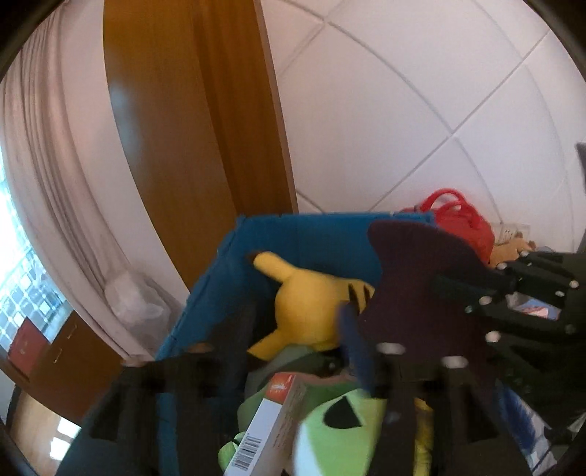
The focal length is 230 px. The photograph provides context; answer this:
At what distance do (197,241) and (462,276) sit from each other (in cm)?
57.1

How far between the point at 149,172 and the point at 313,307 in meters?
0.481

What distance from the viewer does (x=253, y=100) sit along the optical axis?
1.206 feet

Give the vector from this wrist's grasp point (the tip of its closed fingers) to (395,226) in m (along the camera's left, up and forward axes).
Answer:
(-0.092, 0.052, 0.056)

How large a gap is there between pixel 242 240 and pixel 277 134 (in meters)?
0.224

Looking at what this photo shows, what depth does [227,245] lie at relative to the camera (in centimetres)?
39.0

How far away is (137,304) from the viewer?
0.779 meters

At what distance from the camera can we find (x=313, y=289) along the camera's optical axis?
0.370m

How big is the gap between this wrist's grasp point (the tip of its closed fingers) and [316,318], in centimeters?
24.3

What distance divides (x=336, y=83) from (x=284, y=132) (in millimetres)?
170

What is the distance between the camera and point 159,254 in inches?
35.06

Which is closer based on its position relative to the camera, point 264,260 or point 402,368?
point 402,368

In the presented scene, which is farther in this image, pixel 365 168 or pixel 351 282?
pixel 365 168

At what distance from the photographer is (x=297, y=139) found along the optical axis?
50.5 cm

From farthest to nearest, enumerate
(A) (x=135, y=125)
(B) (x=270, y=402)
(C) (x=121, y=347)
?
(C) (x=121, y=347) → (A) (x=135, y=125) → (B) (x=270, y=402)

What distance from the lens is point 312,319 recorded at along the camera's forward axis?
0.355 metres

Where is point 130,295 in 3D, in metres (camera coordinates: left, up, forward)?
(0.699, -0.216, 0.778)

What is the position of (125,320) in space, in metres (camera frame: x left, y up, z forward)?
(0.740, -0.334, 0.761)

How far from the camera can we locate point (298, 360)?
0.333 metres

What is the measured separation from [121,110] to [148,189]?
230 mm

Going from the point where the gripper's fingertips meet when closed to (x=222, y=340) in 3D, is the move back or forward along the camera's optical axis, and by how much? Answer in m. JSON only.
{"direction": "back", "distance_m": 0.041}

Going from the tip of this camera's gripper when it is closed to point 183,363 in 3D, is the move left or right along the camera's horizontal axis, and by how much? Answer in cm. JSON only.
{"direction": "left", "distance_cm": 4.2}

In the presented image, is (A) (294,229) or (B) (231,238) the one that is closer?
(B) (231,238)

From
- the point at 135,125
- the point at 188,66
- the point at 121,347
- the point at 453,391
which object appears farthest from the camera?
the point at 121,347

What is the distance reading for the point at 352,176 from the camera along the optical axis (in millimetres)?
539

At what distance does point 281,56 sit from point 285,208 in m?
0.372

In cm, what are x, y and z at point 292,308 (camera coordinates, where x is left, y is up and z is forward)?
(0.0, -10.3, 36.3)
